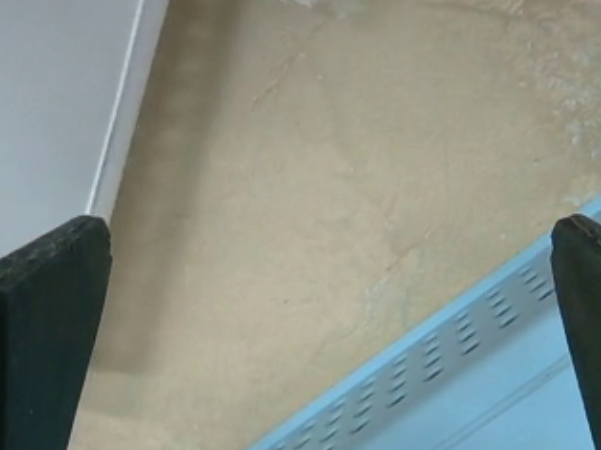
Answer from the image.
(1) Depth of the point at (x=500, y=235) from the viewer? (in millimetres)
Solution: roughly 300 millimetres
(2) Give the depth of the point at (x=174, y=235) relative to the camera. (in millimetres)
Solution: roughly 325 millimetres
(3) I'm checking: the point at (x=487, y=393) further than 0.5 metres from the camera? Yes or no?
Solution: no
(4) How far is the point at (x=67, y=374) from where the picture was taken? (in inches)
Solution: roughly 5.2 inches
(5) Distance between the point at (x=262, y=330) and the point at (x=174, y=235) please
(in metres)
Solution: roughly 0.055 metres
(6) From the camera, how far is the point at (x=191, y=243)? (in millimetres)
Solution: roughly 324 millimetres
